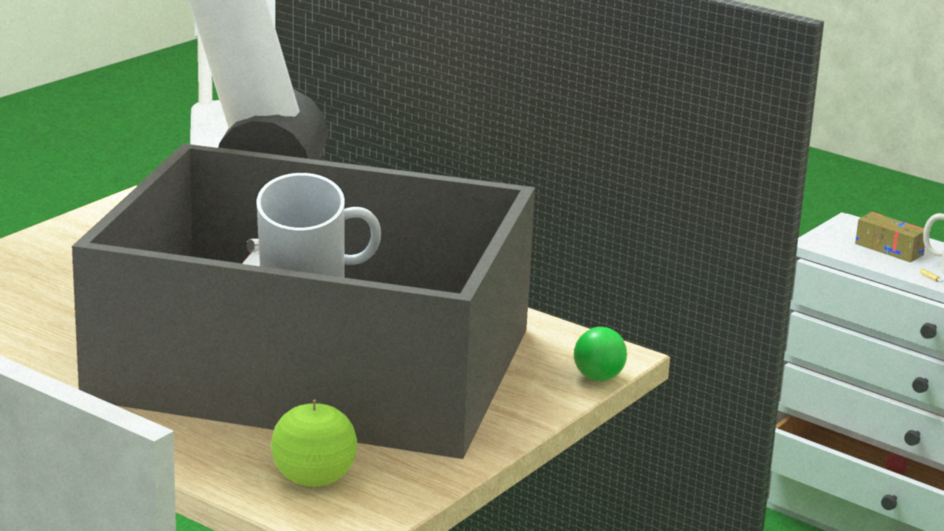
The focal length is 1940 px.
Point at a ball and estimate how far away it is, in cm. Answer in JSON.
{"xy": [600, 354], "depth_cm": 201.3}
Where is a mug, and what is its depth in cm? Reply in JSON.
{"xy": [305, 211], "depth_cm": 196.3}
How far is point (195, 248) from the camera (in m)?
2.196
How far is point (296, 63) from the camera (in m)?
2.646
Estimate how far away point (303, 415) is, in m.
1.802
